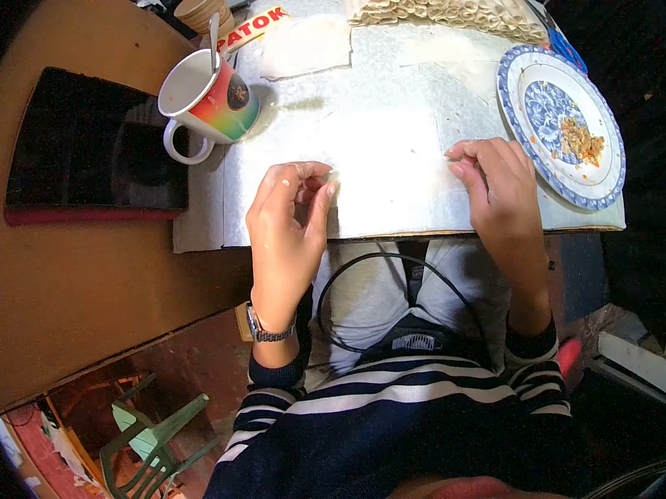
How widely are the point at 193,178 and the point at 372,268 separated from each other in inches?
10.76

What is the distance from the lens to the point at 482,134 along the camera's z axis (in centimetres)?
21.8

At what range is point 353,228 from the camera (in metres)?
0.243

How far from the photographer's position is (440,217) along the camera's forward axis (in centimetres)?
22.9

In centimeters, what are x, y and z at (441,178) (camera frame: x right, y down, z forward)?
(10.6, -7.0, 22.9)

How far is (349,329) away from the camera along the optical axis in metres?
0.390

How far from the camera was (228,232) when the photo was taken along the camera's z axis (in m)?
0.271

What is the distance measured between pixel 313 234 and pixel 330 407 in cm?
17.9

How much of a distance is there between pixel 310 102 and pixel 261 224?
162 mm

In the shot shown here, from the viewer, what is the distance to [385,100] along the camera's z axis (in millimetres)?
236

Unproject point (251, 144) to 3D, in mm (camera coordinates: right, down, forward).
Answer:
(-93, -119, 265)

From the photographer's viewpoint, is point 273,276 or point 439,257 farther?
point 439,257

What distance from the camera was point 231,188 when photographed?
0.270 metres

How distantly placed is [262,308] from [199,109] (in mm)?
190

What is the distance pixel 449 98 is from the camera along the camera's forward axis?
223 mm

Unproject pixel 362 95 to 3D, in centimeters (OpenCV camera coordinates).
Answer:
(3.1, -16.8, 24.0)

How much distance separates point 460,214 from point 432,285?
0.733 ft

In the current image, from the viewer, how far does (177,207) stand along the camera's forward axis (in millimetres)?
283

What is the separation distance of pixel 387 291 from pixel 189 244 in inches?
11.68
